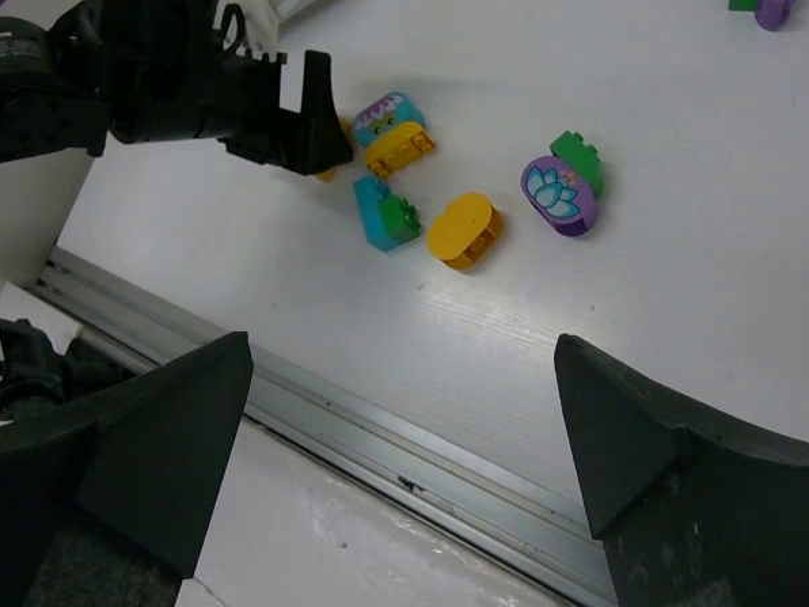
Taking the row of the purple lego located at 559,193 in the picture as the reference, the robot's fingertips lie below it.
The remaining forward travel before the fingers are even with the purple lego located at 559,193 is 23 centimeters.
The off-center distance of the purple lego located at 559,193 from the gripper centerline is 11 centimeters right.
